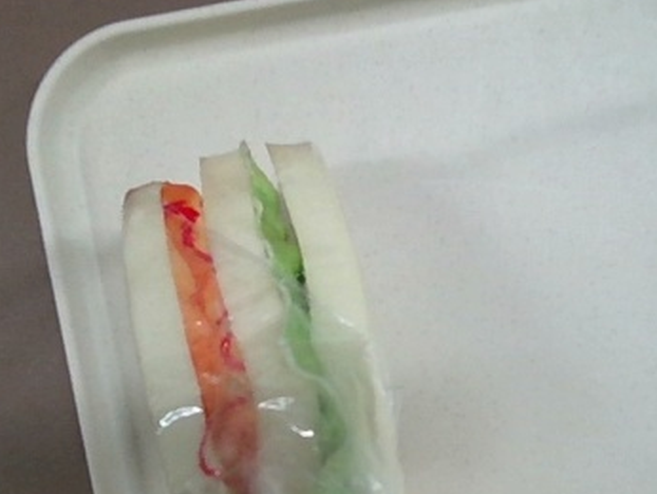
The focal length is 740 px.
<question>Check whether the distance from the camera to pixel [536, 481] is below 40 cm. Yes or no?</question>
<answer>yes</answer>
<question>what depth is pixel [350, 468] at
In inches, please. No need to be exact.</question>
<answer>4 in</answer>
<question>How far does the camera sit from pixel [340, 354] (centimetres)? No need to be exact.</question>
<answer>13 cm</answer>
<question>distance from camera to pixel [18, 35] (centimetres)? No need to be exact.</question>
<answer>23 cm</answer>
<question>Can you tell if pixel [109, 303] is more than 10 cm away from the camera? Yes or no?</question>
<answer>yes</answer>
